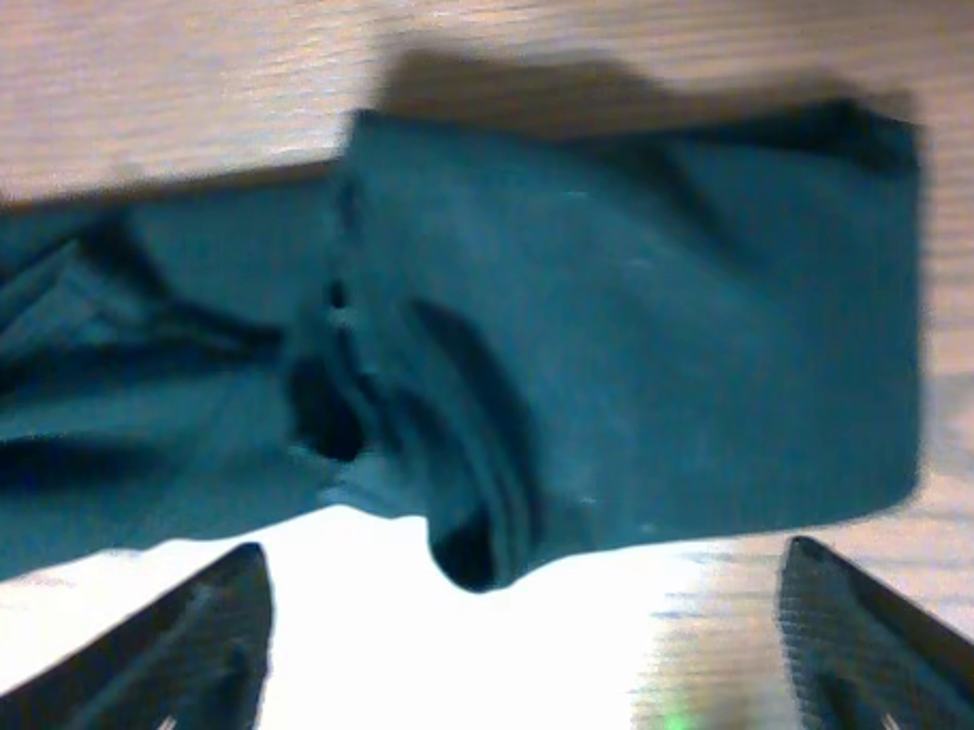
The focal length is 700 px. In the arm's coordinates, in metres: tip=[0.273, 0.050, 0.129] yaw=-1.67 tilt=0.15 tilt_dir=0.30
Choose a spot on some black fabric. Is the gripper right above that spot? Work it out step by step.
Black fabric: at (554, 344)
Going straight down, the gripper lands at: (544, 358)
Gap right in the image ≈ 0.003 m
Gap up in the image ≈ 0.004 m
Image right, in the arm's axes = (cos(yaw), sin(yaw)) = (cos(-1.67), sin(-1.67)) = (-0.099, -0.995)
Image up, in the arm's axes = (-sin(yaw), cos(yaw)) = (0.995, -0.099)
Move = gap right * image right + gap up * image up = 0.003 * (-0.099, -0.995) + 0.004 * (0.995, -0.099) = (0.004, -0.003) m
Target = tip + move = (0.273, 0.050) + (0.004, -0.003) = (0.277, 0.047) m
Distance to move = sqrt(0.004^2 + (-0.003)^2) = 0.005 m
Lined up (within 0.02 m)? 0.005 < 0.02, so yes
